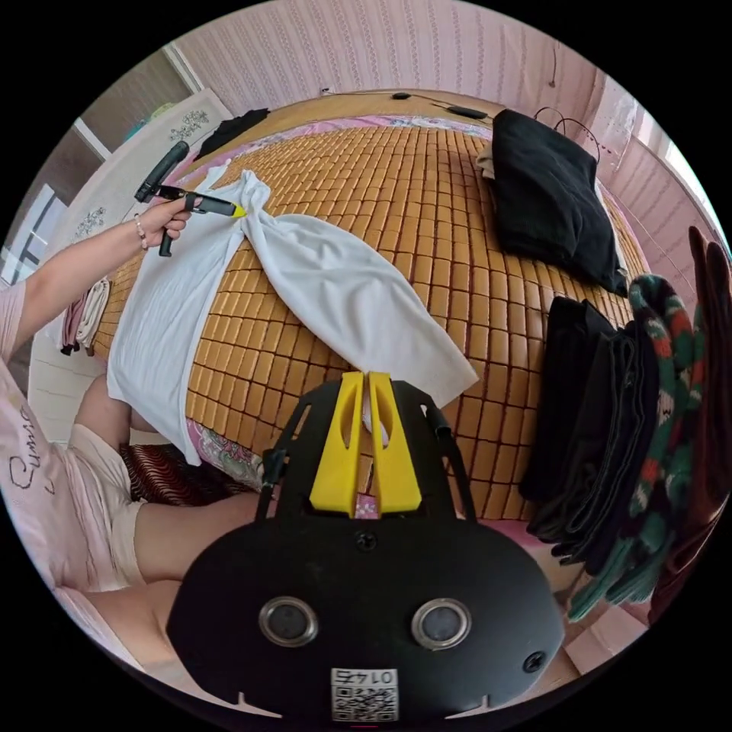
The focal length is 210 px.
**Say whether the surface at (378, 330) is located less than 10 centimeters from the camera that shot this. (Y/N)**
N.

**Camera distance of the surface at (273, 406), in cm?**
It's roughly 23 centimeters from the lens.

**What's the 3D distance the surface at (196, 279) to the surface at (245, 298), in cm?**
Estimated: 16 centimeters.

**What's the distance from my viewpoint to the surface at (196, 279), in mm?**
The depth is 298 millimeters.

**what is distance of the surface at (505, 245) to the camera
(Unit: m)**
The camera is 0.22 meters from the surface at (505, 245).

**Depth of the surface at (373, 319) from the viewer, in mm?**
It's roughly 223 millimeters from the lens.

